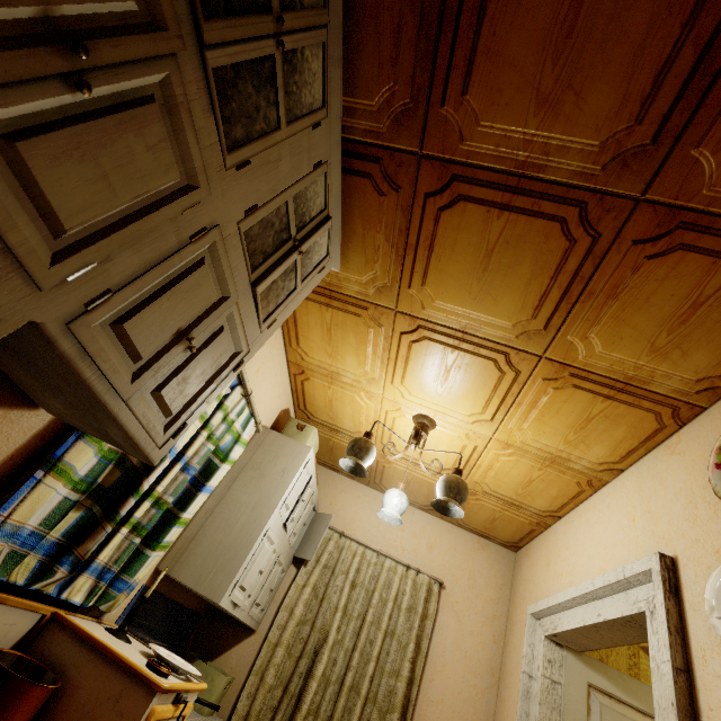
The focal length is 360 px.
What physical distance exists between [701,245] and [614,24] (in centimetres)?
80

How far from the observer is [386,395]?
8.91ft

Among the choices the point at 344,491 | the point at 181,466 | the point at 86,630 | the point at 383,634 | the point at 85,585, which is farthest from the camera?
the point at 344,491

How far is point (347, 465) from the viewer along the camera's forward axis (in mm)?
2357

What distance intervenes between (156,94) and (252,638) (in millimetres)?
3726

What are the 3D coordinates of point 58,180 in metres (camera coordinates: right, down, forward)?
(-0.53, -0.32, 0.63)

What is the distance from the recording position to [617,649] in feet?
10.2

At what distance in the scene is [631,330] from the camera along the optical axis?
1.63 m

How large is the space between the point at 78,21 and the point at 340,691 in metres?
3.79

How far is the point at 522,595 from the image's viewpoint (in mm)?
3086

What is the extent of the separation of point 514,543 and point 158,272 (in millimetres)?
3821

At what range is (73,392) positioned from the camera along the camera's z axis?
909mm

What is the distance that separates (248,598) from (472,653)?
6.47 ft

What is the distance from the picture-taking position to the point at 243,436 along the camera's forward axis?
246 cm

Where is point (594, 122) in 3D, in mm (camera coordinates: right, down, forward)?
(785, -800, 1211)

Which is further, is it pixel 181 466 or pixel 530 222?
pixel 181 466

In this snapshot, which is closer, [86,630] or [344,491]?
[86,630]

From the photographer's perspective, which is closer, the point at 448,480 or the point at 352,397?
the point at 448,480

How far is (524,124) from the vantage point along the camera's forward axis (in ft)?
4.24

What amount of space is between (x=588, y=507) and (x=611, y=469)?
413 mm

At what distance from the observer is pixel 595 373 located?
1.86 m

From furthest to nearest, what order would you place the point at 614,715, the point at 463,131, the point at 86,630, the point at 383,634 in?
the point at 383,634, the point at 614,715, the point at 86,630, the point at 463,131

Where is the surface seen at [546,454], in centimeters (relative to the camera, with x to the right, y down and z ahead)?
(126, 63, 243)
